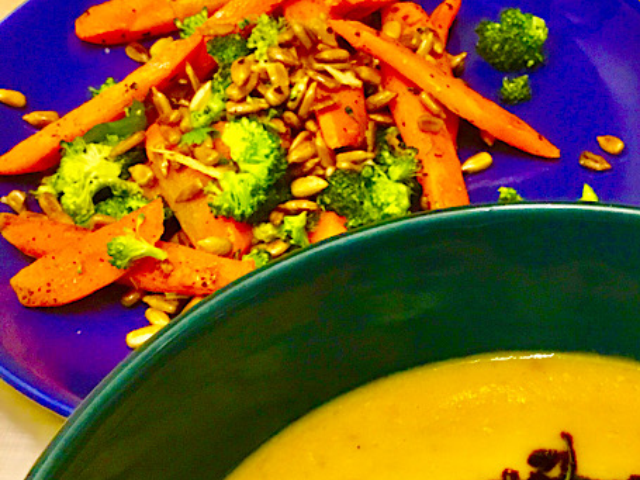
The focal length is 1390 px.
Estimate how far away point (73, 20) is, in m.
0.462
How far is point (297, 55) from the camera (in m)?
0.450
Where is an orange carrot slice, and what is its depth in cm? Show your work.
Position in the image: (446, 90)
Edge pixels: (331, 20), (559, 155)
Span in the image = √((559 - 331)² + (155 - 20)²) = 265 px
Actual span ≈ 8.3 cm
Distance = focal length × actual span / span in the image = 1390 × 8.3 / 265 = 43.5 cm
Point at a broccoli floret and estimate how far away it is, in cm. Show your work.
Position in the image: (92, 182)
Edge pixels: (58, 168), (144, 204)
Span in the image = √((144 - 58)² + (204 - 168)²) = 93 px
Actual span ≈ 2.9 cm
Distance = focal length × actual span / span in the image = 1390 × 2.9 / 93 = 43.3 cm
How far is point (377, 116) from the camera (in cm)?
45.5
